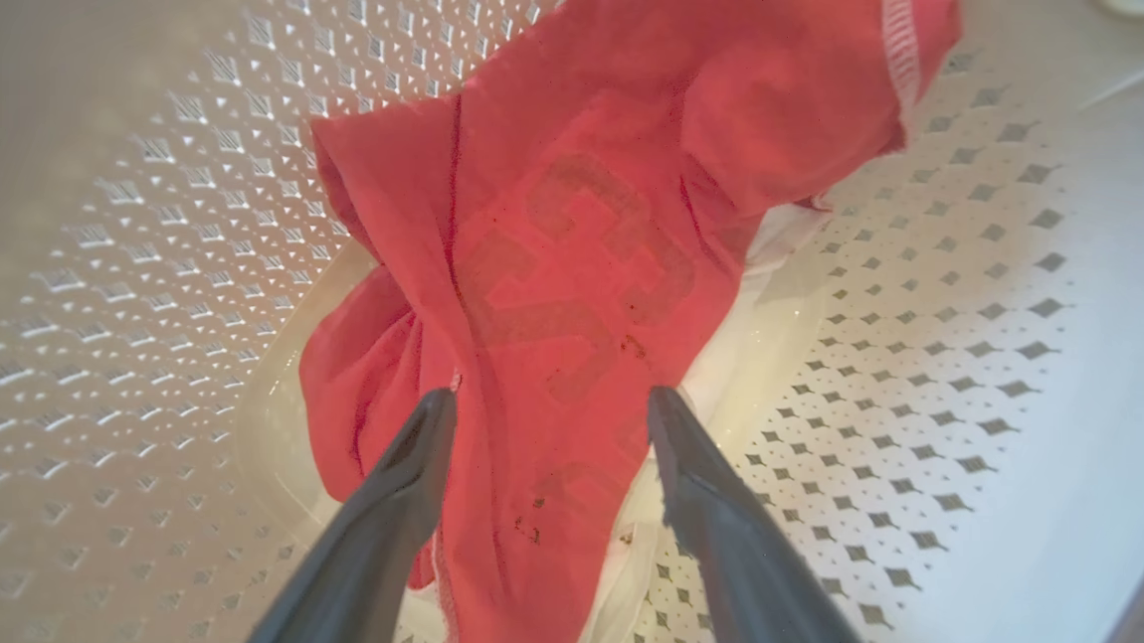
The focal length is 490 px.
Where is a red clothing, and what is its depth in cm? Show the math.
Position in the image: (570, 258)
Endpoints: (343, 117), (700, 349)
Span in the image = √((700 - 343)² + (349 - 117)²) = 426 px
Real span ≈ 14.5 cm
Depth = focal length × real span / span in the image = 490 × 14.5 / 426 = 16.7 cm
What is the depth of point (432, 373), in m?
0.17
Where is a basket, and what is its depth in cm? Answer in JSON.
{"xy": [928, 399], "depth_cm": 15.2}
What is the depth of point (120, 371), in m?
0.14
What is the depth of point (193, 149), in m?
0.12
